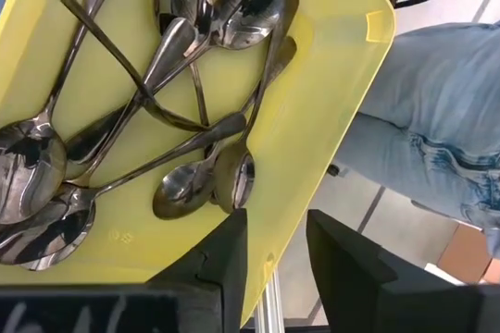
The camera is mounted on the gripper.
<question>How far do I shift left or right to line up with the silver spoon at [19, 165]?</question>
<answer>left: 4.9 inches</answer>
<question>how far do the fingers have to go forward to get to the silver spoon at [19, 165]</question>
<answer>1.6 inches</answer>
